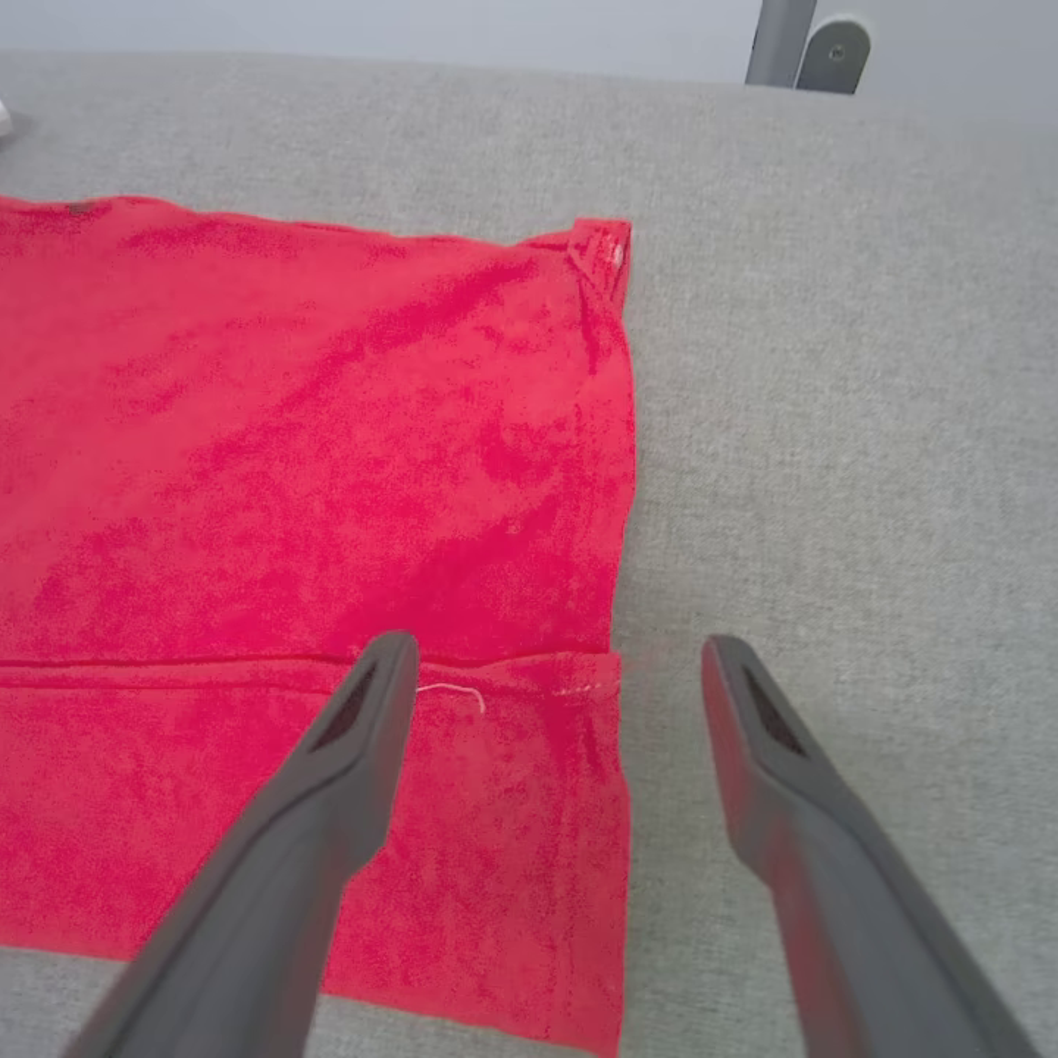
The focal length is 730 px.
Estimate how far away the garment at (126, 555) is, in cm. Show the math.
Physical size ≈ 24.1 cm
Edge pixels: (64, 949), (182, 209)
Apparent size = √((182 − 64)² + (949 − 209)²) = 749 px
Depth = focal length × physical size ÷ apparent size = 730 × 24.1 ÷ 749 = 23.5 cm
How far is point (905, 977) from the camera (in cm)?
6.0
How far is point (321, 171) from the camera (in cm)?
29.0
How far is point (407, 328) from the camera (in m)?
0.248
